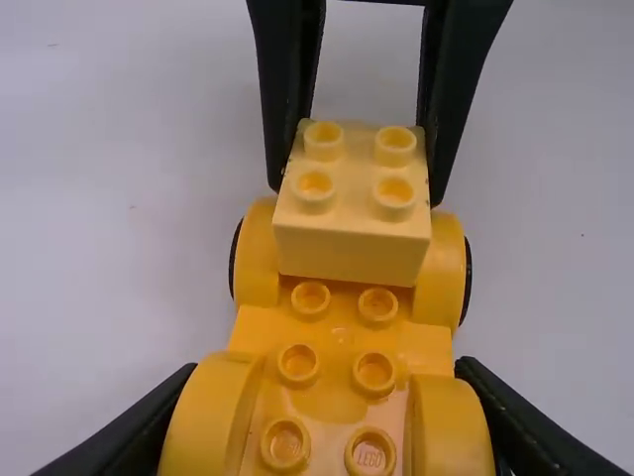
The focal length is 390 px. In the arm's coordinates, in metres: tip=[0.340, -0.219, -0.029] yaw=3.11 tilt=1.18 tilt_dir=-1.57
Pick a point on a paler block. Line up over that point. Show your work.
Paler block: at (352, 251)
Spot straight below the gripper: (327, 382)
Gap right in the image ≈ 0.007 m
Gap up in the image ≈ 0.016 m
Image right, in the arm's axes = (cos(yaw), sin(yaw)) = (cos(3.11), sin(3.11)) = (-1.000, 0.032)
Image up, in the arm's axes = (-sin(yaw), cos(yaw)) = (-0.032, -1.000)
Move = gap right × image right + gap up × image up = 0.007 × (-1.000, 0.032) + 0.016 × (-0.032, -1.000) = (-0.008, -0.016) m
Goal = tip + move = (0.340, -0.219) + (-0.008, -0.016) = (0.332, -0.235) m
Distance to move = √((-0.008)² + (-0.016)²) = 0.018 m
Already lined up (within 0.02 m)? 0.018 < 0.02, so yes
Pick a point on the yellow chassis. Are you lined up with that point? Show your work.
Yellow chassis: at (337, 342)
Spot straight below the gripper: (327, 382)
Gap right in the image ≈ 0.003 m
Gap up in the image ≈ 0.005 m
Image right, in the arm's axes = (cos(yaw), sin(yaw)) = (cos(3.11), sin(3.11)) = (-1.000, 0.032)
Image up, in the arm's axes = (-sin(yaw), cos(yaw)) = (-0.032, -1.000)
Move = gap right × image right + gap up × image up = 0.003 × (-1.000, 0.032) + 0.005 × (-0.032, -1.000) = (-0.003, -0.005) m
Goal = tip + move = (0.340, -0.219) + (-0.003, -0.005) = (0.337, -0.224) m
Distance to move = √((-0.003)² + (-0.005)²) = 0.006 m
Lined up (within 0.02 m)? 0.006 < 0.02, so yes
